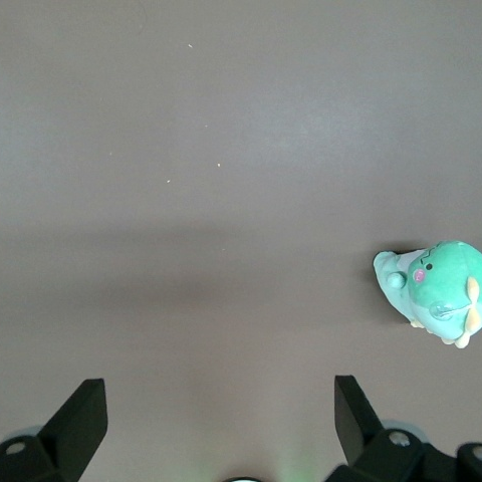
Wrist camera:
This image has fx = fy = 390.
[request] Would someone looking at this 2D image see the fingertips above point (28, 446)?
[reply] Yes.
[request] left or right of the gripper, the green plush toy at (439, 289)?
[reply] Should be right.
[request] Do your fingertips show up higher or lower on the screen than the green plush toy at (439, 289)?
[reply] The fingertips are lower in the 2D image.
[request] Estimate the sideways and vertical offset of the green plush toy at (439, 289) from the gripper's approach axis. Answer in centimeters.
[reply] Go 24.4 cm right and 3.1 cm down.
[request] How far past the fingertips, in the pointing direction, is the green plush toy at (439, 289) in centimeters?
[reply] Estimated 29.5 cm.
